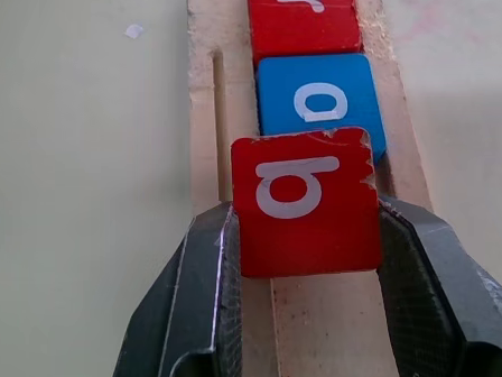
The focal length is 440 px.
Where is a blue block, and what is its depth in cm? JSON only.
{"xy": [304, 90], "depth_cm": 12.2}
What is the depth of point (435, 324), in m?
0.063
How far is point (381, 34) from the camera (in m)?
0.135
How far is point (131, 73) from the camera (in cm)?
13.4
